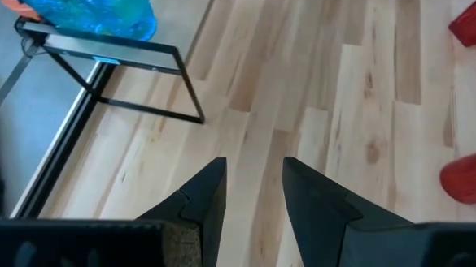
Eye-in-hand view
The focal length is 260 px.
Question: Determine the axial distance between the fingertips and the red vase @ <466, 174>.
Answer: 18.9 cm

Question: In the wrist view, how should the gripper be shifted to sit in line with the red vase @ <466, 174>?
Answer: right by 27.9 cm; down by 11.6 cm

